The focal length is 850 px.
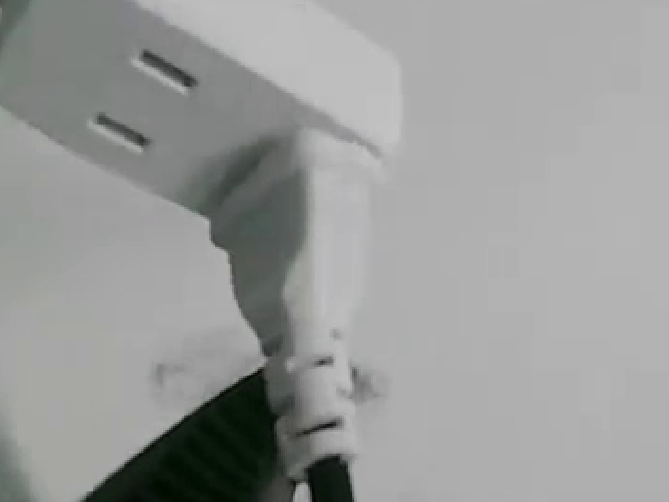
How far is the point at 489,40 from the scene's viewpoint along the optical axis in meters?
0.263

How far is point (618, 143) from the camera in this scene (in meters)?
0.273

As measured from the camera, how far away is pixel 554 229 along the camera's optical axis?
0.272 m

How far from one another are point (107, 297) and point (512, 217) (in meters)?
0.130

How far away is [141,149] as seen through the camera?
0.412ft

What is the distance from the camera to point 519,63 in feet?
0.872

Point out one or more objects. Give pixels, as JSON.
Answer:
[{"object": "white plug", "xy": [301, 261]}]

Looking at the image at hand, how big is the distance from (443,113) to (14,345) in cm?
15.0

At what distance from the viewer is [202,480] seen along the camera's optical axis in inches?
3.82

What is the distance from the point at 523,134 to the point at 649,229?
0.053 metres

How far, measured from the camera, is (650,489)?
0.284m

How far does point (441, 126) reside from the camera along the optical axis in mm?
262

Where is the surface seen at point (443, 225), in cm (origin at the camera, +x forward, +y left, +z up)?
(26.5, -3.4, 0.8)

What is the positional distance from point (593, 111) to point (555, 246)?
0.046 meters

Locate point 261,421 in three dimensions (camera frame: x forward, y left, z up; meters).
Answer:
(0.108, 0.009, -0.021)
